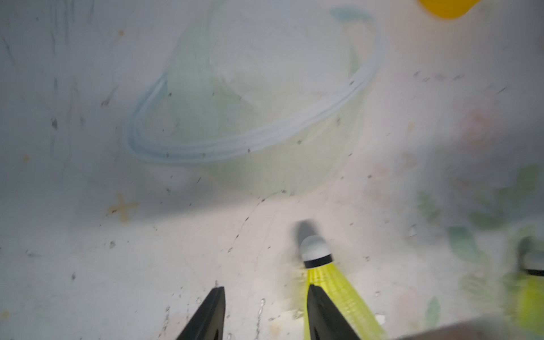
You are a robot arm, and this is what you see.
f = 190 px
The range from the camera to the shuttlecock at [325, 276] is 19.0 centimeters.
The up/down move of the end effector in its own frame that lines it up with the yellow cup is 14.8 centimeters up.
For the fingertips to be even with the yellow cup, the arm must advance 19.9 centimeters.
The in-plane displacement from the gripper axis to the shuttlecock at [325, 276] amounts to 6.0 centimeters to the right and 7.7 centimeters down.
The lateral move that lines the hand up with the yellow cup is 19.6 centimeters to the right.
